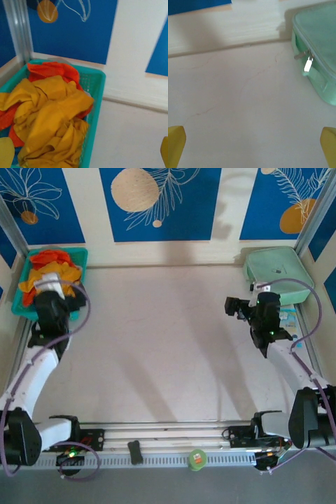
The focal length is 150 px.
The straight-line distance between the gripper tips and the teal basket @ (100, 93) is 31 cm.
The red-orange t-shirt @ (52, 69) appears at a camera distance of 45 cm.
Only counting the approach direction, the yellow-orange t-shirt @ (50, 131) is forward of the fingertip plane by 17 cm.
